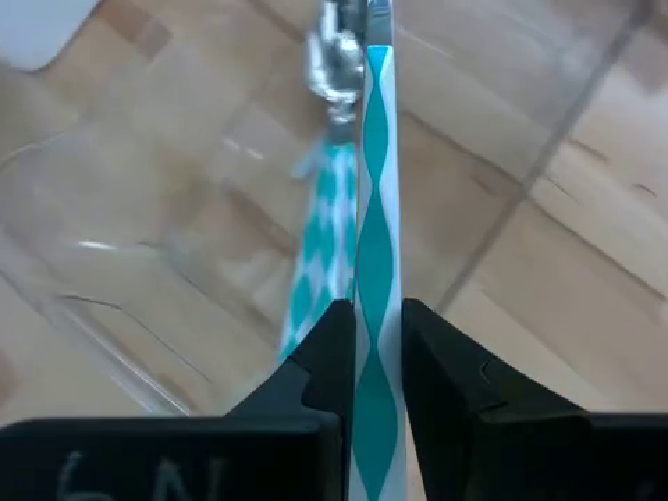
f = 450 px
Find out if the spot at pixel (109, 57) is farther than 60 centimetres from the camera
No.
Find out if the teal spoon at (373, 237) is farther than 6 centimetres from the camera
Yes.
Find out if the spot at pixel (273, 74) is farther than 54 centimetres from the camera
No.
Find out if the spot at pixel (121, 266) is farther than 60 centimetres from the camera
No.
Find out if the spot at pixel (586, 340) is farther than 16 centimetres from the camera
Yes.
